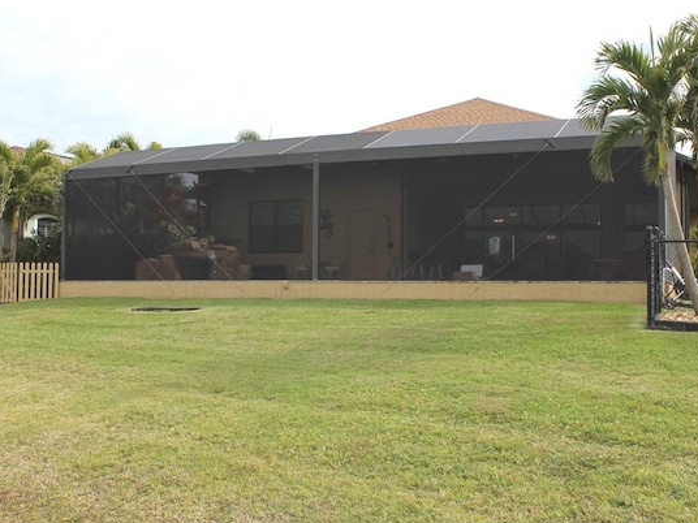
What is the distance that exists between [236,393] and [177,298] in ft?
30.4

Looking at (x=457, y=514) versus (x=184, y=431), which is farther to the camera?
(x=184, y=431)

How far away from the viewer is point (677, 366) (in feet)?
17.9

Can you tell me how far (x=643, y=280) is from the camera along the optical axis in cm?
1119

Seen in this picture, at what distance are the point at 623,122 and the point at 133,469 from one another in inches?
300

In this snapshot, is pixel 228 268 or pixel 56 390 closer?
pixel 56 390

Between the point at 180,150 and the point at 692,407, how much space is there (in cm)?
1490

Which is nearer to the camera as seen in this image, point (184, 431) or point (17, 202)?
point (184, 431)

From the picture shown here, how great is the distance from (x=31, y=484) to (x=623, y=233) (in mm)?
10325

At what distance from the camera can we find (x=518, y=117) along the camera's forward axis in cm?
1942

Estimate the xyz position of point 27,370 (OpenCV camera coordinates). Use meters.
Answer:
(-3.47, 1.18, 7.01)

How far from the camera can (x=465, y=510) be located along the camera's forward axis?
3260 millimetres

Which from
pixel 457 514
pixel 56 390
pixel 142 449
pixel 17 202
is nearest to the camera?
pixel 457 514

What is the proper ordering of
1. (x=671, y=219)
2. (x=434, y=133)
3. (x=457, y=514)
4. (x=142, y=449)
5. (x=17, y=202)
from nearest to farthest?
(x=457, y=514)
(x=142, y=449)
(x=671, y=219)
(x=434, y=133)
(x=17, y=202)

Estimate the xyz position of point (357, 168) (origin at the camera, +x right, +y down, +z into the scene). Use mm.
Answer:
(186, -2004, 13686)

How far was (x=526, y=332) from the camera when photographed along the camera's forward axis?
750cm

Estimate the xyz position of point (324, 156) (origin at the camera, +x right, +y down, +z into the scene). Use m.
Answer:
(-0.50, -2.22, 13.47)

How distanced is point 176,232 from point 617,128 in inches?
393

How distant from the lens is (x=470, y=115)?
67.3ft

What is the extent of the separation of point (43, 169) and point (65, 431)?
14817 millimetres

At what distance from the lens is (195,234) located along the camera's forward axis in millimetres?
14806

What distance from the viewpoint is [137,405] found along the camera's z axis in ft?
17.5

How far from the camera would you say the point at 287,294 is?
13.5 m
